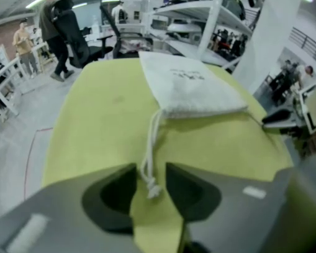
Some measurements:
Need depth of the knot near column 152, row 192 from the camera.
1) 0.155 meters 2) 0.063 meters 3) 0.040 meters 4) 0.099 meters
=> 4
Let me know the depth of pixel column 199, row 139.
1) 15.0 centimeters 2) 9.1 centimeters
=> 1
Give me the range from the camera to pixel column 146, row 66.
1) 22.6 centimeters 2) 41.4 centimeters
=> 1
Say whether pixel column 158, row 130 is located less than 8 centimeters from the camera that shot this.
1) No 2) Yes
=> 1
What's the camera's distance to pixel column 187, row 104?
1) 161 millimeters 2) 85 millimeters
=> 1
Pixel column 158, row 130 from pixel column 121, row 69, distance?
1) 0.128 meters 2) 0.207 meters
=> 2
